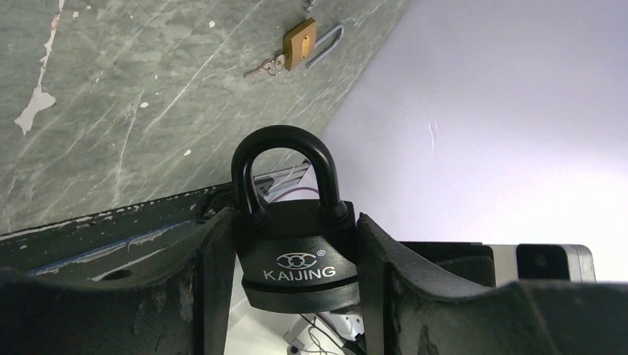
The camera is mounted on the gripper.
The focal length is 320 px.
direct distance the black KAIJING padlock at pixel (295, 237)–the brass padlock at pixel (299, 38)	32.4 cm
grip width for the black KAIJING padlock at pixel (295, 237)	4.9 cm
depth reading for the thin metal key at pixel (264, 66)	39.3 cm
